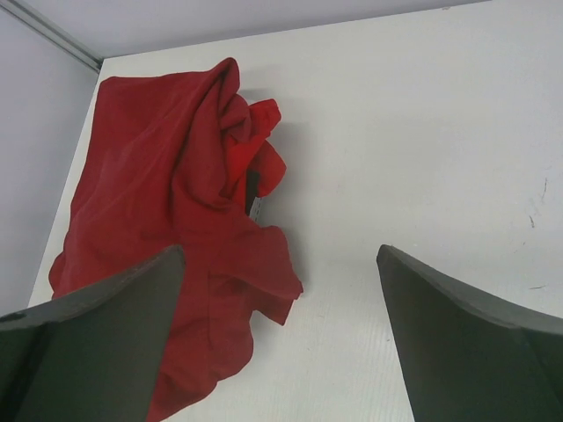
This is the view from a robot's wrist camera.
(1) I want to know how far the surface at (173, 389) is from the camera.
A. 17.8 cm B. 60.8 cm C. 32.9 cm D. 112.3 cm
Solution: C
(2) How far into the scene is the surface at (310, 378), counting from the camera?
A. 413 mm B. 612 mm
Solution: A
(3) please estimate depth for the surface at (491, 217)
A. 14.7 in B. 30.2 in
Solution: A
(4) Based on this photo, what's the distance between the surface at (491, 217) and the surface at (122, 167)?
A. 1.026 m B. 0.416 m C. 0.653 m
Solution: B
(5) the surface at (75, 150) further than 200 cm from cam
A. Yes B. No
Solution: B
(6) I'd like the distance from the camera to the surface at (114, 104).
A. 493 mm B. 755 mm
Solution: A
